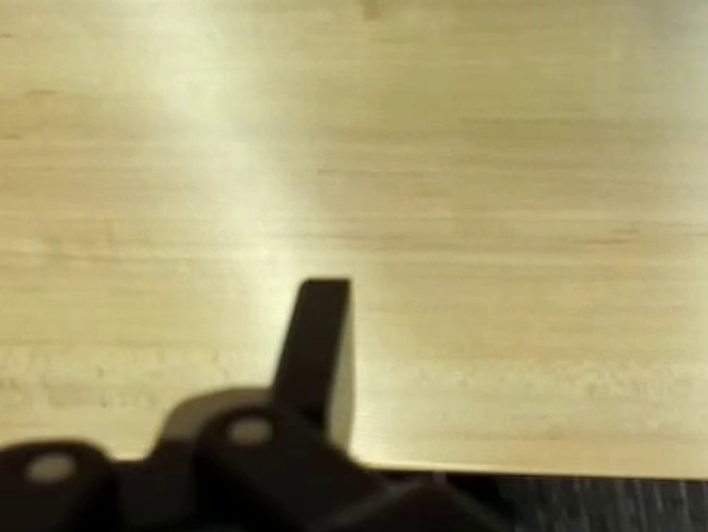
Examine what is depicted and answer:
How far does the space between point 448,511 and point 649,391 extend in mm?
235

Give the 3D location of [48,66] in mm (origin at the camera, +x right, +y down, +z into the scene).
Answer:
(-74, -49, 271)

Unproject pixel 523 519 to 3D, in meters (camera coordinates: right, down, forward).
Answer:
(0.254, 0.377, 1.631)

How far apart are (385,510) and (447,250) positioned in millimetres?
199

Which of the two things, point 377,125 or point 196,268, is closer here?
point 377,125

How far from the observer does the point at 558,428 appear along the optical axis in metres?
0.331

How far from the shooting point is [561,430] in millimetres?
332

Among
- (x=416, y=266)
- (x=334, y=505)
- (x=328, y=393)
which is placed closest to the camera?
(x=334, y=505)

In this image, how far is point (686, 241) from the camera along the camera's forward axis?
278mm

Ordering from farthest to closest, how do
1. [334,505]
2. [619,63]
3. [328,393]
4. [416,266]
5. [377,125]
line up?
[416,266]
[377,125]
[619,63]
[328,393]
[334,505]

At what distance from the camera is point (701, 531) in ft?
5.271

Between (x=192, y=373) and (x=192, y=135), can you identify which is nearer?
(x=192, y=135)

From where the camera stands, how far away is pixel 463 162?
0.893 ft

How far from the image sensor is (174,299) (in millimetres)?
317

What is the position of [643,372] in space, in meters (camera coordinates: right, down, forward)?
(0.084, 0.031, 0.311)

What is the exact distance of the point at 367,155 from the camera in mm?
275

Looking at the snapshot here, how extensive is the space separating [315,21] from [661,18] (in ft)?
0.262

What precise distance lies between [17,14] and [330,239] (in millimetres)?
96

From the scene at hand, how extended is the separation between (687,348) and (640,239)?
42 millimetres

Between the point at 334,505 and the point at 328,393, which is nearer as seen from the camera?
the point at 334,505

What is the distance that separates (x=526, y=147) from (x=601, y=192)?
0.078ft

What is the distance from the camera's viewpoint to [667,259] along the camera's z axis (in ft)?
0.931

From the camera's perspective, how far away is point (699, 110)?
0.831 feet
